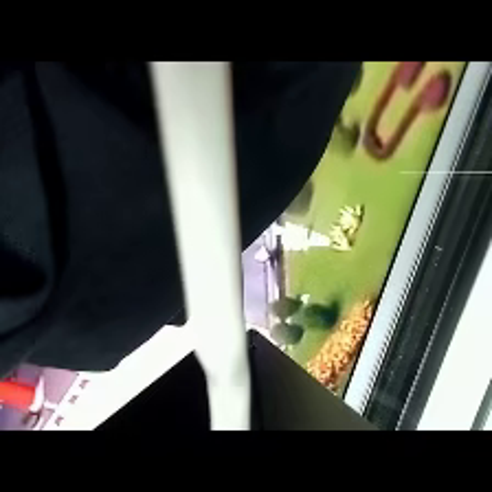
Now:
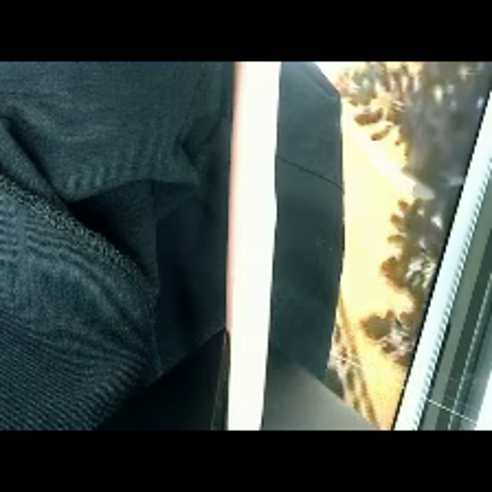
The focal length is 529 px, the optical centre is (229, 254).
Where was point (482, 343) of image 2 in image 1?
out of view
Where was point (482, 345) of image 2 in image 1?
out of view
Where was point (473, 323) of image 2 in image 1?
out of view
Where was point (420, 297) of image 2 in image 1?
out of view
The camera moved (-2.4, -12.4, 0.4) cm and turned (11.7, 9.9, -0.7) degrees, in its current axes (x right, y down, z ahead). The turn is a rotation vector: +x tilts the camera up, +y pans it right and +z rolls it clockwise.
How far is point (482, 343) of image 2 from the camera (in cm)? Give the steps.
In image 1: out of view, so can't triangulate
Depth by eye ≈ 29.4 cm
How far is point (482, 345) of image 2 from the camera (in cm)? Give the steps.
In image 1: out of view, so can't triangulate
Depth by eye ≈ 29.4 cm
